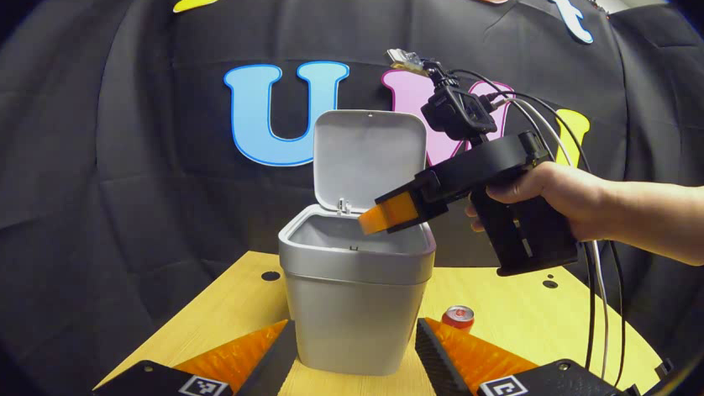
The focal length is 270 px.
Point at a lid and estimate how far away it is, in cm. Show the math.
Location: (368, 141)
Edges: (313, 161), (424, 161)
Apparent size = 424 − 313 = 111 px
True size ≈ 19.8 cm
Depth = focal length × true size ÷ apparent size = 270 × 19.8 ÷ 111 = 48.2 cm
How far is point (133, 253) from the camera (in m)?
0.674
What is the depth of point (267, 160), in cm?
68.6
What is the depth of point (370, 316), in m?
0.340
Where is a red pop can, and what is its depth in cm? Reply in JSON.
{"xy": [458, 318], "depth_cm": 42.5}
